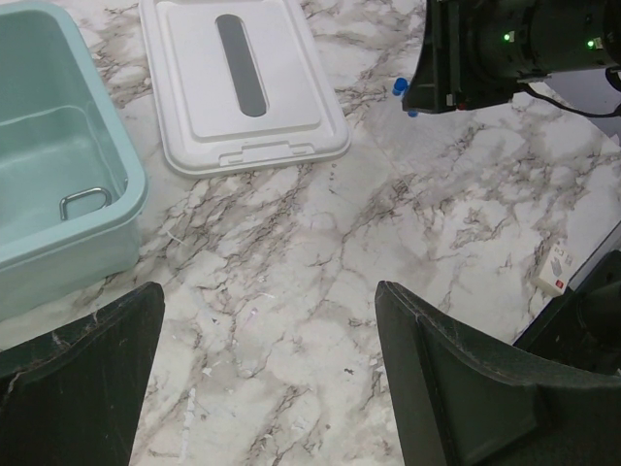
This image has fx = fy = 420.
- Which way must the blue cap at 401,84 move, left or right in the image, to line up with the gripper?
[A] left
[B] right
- A
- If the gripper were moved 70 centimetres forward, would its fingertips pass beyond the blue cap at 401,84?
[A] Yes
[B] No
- A
